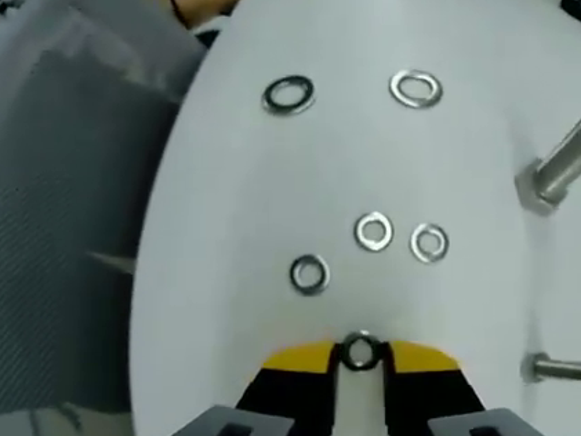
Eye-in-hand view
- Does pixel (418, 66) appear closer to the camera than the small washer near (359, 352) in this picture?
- Nope.
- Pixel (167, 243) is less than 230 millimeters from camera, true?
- Yep.
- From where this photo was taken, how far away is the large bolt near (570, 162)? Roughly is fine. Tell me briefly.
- The camera is 85 millimeters from the large bolt near (570, 162).
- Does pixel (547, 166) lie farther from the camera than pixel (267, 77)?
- Nope.
